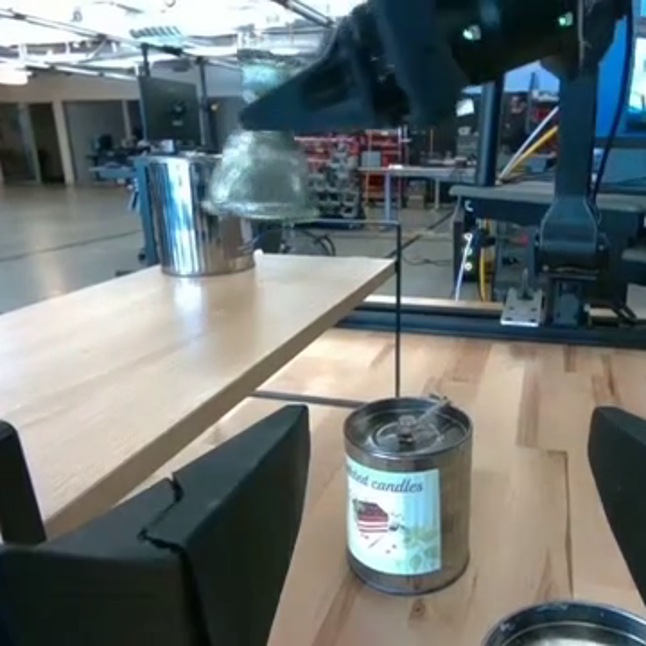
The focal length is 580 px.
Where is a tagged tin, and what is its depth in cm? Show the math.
Location: (408, 447)
Edges: (408, 399), (408, 593)
Span in pixels = 593 − 399 = 194 px
Actual span ≈ 10.5 cm
Depth = focal length × actual span / span in pixels = 580 × 10.5 / 194 = 31.4 cm
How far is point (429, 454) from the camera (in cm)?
29.8
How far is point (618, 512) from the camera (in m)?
0.095
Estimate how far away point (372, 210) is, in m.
3.903
